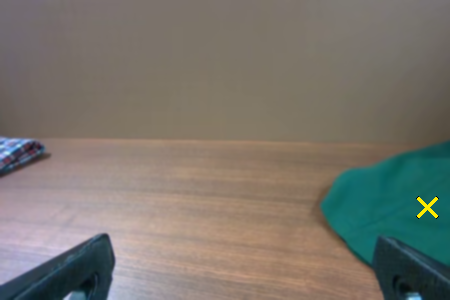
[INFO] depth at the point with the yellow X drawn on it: 0.330 metres.
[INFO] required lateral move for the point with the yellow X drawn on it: Right.
